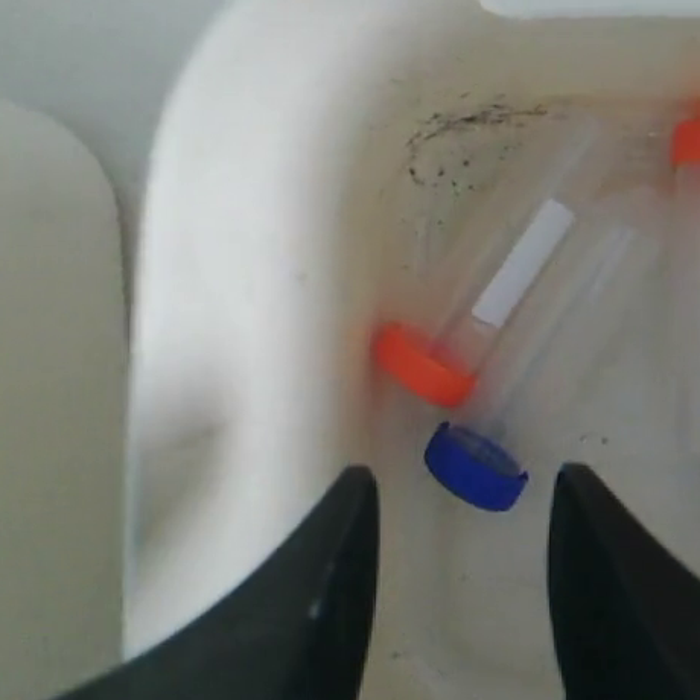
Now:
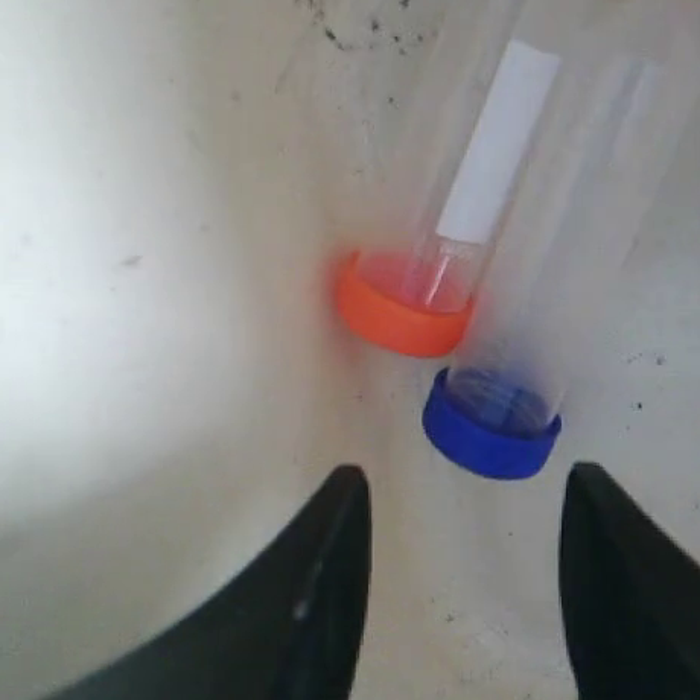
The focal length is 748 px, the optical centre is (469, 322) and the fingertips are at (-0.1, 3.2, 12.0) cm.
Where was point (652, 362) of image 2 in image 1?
[598, 441]
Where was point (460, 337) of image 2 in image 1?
[467, 394]
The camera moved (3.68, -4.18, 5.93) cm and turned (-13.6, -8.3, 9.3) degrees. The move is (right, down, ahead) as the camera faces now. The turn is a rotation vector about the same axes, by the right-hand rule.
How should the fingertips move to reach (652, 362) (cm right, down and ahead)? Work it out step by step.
In image 1: (598, 441)
Lens distortion: small
Corrected for the turn = (598, 441) rotated by (13.6, 8.3, -9.3) degrees = (716, 232)
Parallax in y = 232 - 362 = -130 px
Pixels from centre = 232 - 322 = -90 px
Depth = (focal length * move down - pixels from centre * move ahead) / parallax = (748 * (-4.18) - (-90) * 5.93) / (-130) = (-3126.64 - (-533.7)) / (-130) = -2592.94 / (-130) = 19.9 cm
Right of the camera = (x - centre x) * depth / focal length = (652 - 469) * 19.9 / 748 = 4.9 cm
Down from the camera = (y - centre y) * depth / focal length = (362 - 322) * 19.9 / 748 = 1.1 cm
From the fingertips = (right, down, depth) - fingertips = (4.9, 1.1, 19.9) - (-0.1, 3.2, 12.0) = (5.0, -2.1, 7.9) cm
Between the fingers? no
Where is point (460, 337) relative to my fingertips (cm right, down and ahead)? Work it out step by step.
In image 1: (467, 394)
Lens distortion: small
Corrected for the turn = (467, 394) rotated by (13.6, 8.3, -9.3) degrees = (574, 206)
Parallax in y = 206 - 337 = -131 px
Pixels from centre = 206 - 322 = -116 px
Depth = (focal length * move down - pixels from centre * move ahead) / parallax = (748 * (-4.18) - (-116) * 5.93) / (-131) = (-3126.64 - (-687.88)) / (-131) = -2438.76 / (-131) = 18.6 cm
Right of the camera = (x - centre x) * depth / focal length = (460 - 469) * 18.6 / 748 = -0.2 cm
Down from the camera = (y - centre y) * depth / focal length = (337 - 322) * 18.6 / 748 = 0.4 cm
From the fingertips = (right, down, depth) - fingertips = (-0.2, 0.4, 18.6) - (-0.1, 3.2, 12.0) = (-0.1, -2.8, 6.6) cm
Between the fingers? no
